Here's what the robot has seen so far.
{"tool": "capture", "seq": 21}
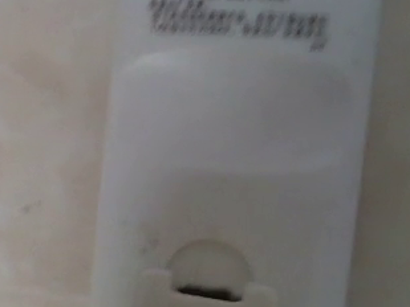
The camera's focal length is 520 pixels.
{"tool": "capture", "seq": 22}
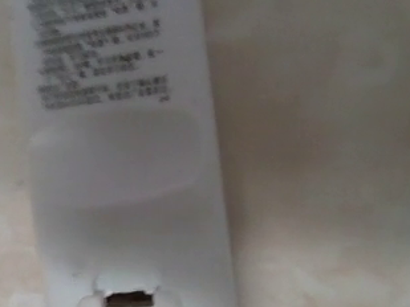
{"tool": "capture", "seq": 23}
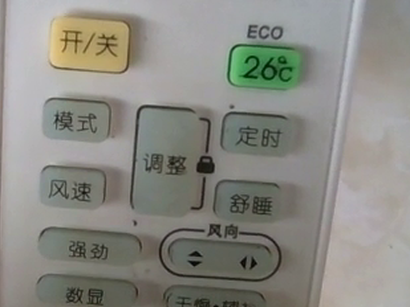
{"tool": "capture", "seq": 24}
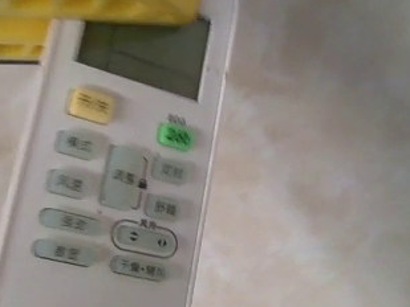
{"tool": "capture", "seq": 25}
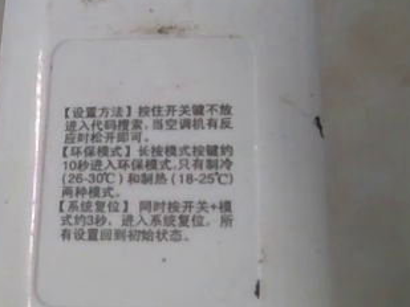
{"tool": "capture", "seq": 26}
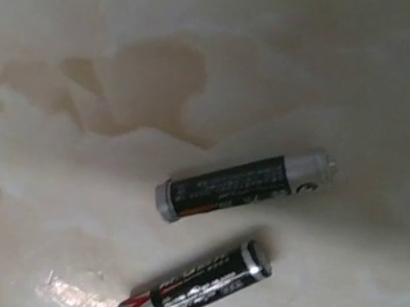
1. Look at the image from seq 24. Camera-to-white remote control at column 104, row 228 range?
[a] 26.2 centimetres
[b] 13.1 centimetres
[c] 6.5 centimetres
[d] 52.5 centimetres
[b] 13.1 centimetres
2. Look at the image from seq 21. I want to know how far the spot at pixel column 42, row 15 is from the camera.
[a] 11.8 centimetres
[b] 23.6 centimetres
[a] 11.8 centimetres
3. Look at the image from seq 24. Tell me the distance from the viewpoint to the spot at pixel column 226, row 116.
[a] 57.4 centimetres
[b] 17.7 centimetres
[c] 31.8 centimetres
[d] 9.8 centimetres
[c] 31.8 centimetres
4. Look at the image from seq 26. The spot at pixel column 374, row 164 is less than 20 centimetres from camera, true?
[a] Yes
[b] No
[a] Yes
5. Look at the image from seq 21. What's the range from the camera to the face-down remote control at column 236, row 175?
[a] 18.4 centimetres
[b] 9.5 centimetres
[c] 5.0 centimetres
[b] 9.5 centimetres
